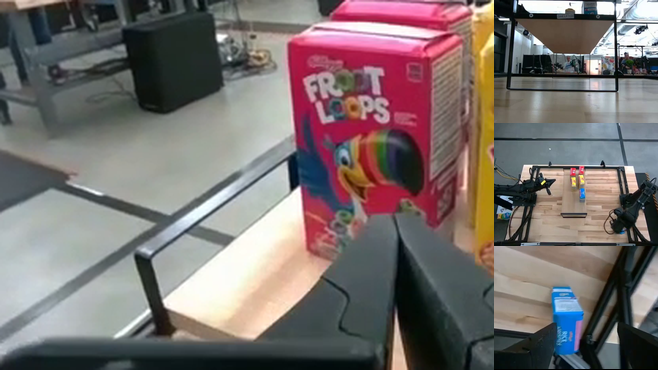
the surface at (197, 22) z distance from camera: 3.6 meters
the red box seen at (374, 143) depth value: 0.2 meters
Distance (the red box seen at (374, 143), the surface at (54, 331)): 1.9 meters
nearest pick (the surface at (51, 277), the surface at (217, 119)): The surface at (51, 277)
the surface at (119, 200) camera distance: 2.7 meters
the surface at (119, 200) to the surface at (51, 277) straight line: 0.6 meters
